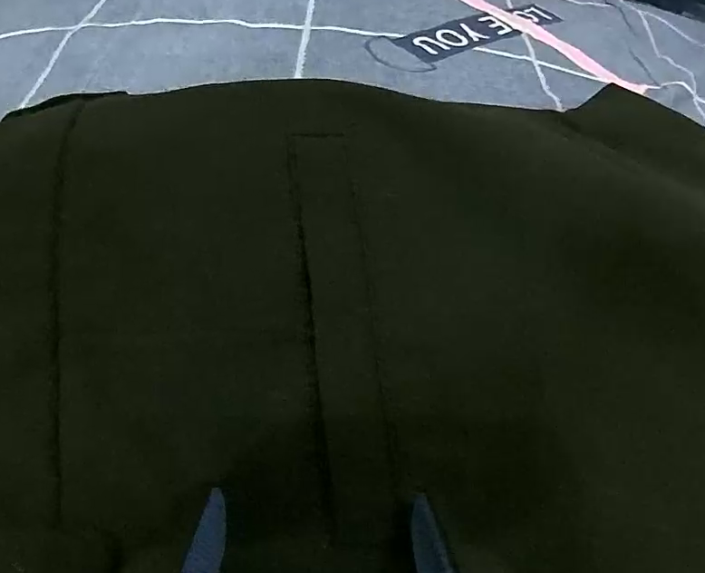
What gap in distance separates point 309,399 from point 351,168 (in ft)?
0.227

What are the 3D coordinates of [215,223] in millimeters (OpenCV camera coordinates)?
(-35, -17, 140)

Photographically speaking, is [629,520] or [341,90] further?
[341,90]

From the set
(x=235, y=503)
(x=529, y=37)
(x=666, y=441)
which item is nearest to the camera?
(x=235, y=503)

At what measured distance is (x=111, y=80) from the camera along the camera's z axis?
226 mm

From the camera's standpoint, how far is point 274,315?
0.130 meters

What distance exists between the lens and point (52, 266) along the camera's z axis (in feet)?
0.418

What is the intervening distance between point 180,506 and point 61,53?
238 millimetres

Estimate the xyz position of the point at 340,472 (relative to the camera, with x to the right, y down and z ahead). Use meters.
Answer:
(-0.002, 0.039, 0.113)

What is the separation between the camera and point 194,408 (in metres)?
0.115

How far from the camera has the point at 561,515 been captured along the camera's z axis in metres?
0.116

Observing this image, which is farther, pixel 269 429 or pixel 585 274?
pixel 585 274

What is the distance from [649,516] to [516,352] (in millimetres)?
56

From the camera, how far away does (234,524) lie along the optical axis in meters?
0.104

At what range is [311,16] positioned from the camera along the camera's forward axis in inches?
10.99

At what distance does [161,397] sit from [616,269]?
134 millimetres

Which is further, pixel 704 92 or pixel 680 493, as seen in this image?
pixel 704 92

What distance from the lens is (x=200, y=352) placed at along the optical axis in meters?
0.122

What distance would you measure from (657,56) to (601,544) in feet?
1.154

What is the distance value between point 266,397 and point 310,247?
0.134 ft

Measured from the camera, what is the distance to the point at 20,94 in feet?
0.702

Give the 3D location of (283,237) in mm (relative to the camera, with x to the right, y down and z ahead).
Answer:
(-17, -13, 141)

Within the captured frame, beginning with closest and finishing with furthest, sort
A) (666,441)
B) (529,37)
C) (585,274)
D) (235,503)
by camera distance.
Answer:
1. (235,503)
2. (666,441)
3. (585,274)
4. (529,37)
